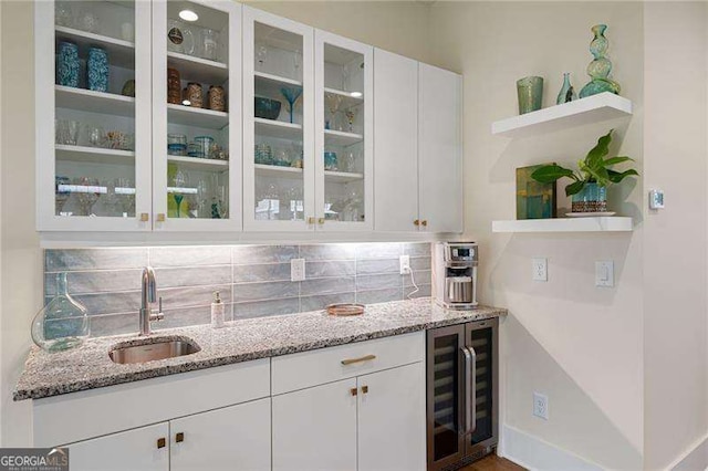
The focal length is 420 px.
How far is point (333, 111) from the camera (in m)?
2.281
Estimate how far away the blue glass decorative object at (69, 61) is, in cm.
167.1
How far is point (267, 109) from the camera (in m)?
2.078
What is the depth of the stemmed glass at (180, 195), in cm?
185.9
